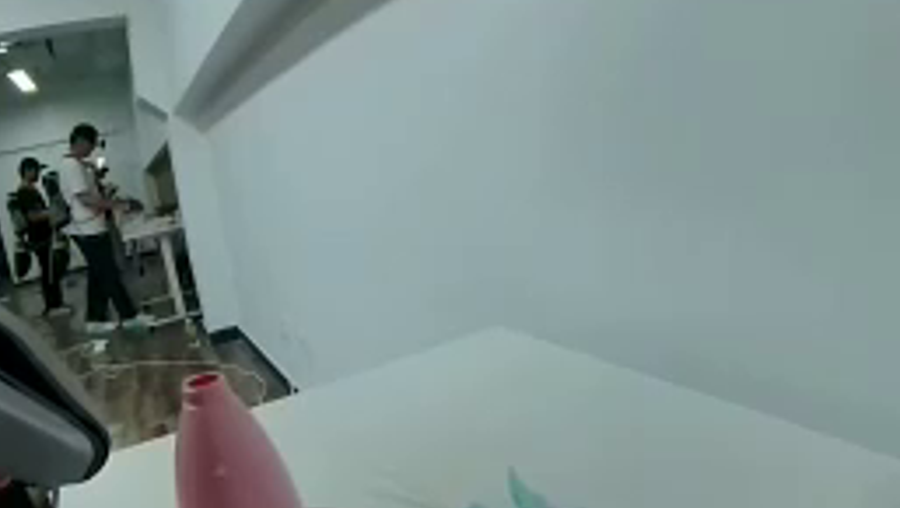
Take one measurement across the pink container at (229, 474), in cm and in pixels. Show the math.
Actual size ≈ 6.4 cm
Edge pixels: (177, 487), (271, 449)
Size in the image = √((271 - 177)² + (487 - 449)²) = 101 px
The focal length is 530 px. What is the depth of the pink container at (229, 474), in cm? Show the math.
Distance = focal length · actual size / size in the image = 530 · 6.4 / 101 = 33.6 cm
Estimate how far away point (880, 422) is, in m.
0.388
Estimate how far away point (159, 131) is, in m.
3.661
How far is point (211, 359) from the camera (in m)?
3.246
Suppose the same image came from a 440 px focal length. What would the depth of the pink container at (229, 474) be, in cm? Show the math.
Distance = focal length · actual size / size in the image = 440 · 6.4 / 101 = 27.9 cm
